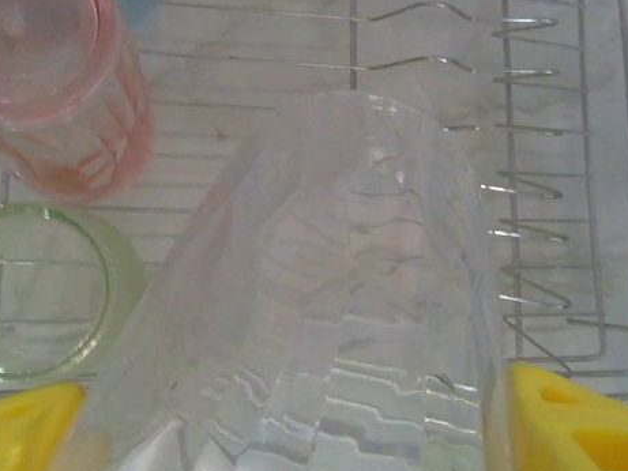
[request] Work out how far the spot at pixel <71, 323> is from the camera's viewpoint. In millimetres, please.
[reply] 290 millimetres
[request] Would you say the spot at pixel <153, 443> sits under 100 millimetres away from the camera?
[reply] yes
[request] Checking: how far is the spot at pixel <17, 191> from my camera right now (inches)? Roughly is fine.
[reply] 11 inches
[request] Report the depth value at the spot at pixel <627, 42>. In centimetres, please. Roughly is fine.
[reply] 42 centimetres
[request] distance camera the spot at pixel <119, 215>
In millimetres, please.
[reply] 301 millimetres
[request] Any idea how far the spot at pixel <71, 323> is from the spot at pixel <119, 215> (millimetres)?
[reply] 66 millimetres
